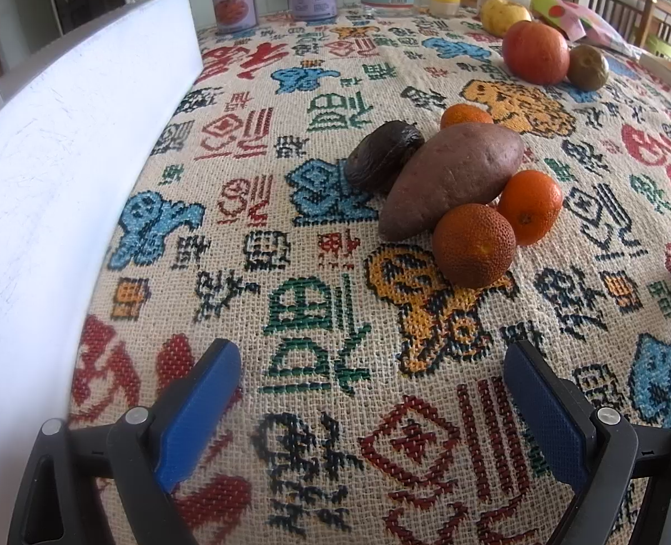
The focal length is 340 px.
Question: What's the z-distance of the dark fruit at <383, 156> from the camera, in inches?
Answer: 5.5

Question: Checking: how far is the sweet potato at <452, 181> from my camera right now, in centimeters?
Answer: 12.5

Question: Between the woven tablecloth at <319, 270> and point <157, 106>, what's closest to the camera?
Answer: woven tablecloth at <319, 270>

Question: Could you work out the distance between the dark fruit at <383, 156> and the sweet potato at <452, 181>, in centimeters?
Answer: 3.3

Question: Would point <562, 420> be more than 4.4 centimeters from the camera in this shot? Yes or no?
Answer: yes

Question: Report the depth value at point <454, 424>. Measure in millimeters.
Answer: 101

